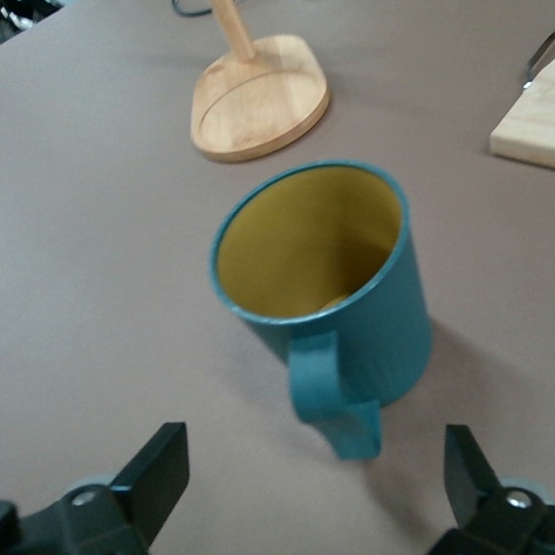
### Give the fingertip-relative position of the teal cup @ <313, 260>, gripper frame. Give it in centimetres. A rough figure will do. Return JSON. Use signs: + is right and down and forward.
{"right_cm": -1, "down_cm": -7, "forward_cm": 8}

